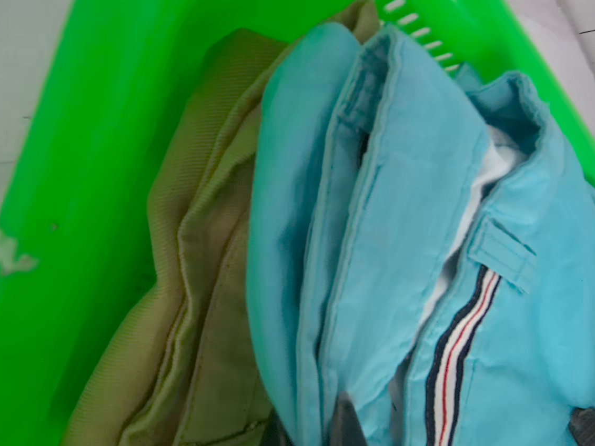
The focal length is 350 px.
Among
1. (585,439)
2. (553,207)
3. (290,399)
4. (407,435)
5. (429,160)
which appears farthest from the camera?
(585,439)

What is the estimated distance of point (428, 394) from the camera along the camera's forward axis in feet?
0.466

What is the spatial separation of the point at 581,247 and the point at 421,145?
0.137m

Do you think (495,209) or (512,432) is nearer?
(495,209)

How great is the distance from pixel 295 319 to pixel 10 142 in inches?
5.00

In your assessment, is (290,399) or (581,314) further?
(581,314)

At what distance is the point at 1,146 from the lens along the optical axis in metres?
0.131

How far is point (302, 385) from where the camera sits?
81mm

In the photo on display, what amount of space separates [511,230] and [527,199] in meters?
0.014

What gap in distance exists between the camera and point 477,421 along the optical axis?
0.589ft

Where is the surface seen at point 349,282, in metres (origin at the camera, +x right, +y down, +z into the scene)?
(0.014, 0.014, 0.092)

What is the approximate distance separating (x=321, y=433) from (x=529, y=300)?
0.149 metres

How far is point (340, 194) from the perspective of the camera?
94mm

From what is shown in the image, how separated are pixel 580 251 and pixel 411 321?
0.423 feet

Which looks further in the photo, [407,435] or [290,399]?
[407,435]

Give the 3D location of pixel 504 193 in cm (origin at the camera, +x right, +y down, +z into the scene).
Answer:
(8.1, -1.1, 13.8)

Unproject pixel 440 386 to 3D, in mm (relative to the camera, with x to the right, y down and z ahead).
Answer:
(58, 62, 144)

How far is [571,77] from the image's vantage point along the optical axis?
1.203 ft

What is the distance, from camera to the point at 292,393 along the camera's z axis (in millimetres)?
81

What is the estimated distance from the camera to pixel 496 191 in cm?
13.8

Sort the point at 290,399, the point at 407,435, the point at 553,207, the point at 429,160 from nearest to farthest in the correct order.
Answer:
the point at 290,399 < the point at 429,160 < the point at 407,435 < the point at 553,207

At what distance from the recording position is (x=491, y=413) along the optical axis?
0.183 m

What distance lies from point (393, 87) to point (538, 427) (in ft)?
0.649
